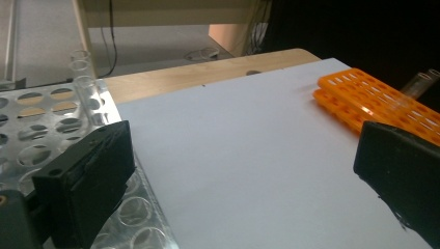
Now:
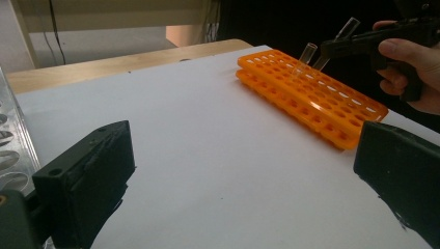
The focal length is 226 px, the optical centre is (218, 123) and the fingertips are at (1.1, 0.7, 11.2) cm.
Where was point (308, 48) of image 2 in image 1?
[419, 79]
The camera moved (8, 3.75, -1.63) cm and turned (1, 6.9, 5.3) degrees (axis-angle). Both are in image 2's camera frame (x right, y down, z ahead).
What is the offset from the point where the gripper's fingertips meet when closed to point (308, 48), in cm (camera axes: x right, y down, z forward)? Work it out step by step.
Same point in image 1: (419, 79)
Lens distortion: small
Without the rotation = (419, 79) rotated by (-1, -6.9, -5.3) degrees = (370, 71)
Parallax in x = 370 − 308 = 62 px
Pixels from centre = 370 − 218 = 152 px
Depth = (focal length × move right − pixels from centre × move ahead) ÷ parallax = (226 × 8 − 152 × (-1.63)) ÷ 62 = (1808 − (-247.76)) ÷ 62 = 2055.76 ÷ 62 = 33.2 cm
Right of the camera ≈ 13.3 cm
Down from the camera ≈ -11.2 cm
From the fingertips = (right, down, depth) − fingertips = (13.3, -11.2, 33.2) − (1.1, 0.7, 11.2) = (12.2, -11.9, 22.0) cm
Would the fingertips close on that exact spot? no
